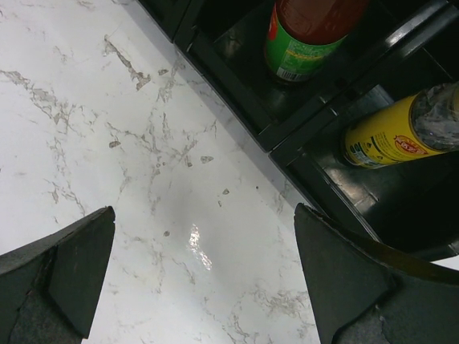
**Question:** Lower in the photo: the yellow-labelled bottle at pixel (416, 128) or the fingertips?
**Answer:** The fingertips.

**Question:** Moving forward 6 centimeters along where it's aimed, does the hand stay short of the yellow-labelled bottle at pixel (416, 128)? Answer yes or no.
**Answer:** No.

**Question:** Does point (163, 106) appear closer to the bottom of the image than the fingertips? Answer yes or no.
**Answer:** No.

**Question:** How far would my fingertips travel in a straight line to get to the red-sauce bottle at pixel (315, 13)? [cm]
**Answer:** 12.4 centimeters.

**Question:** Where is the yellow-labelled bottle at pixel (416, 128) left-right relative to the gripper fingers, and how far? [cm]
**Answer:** Right 11.2 centimeters.

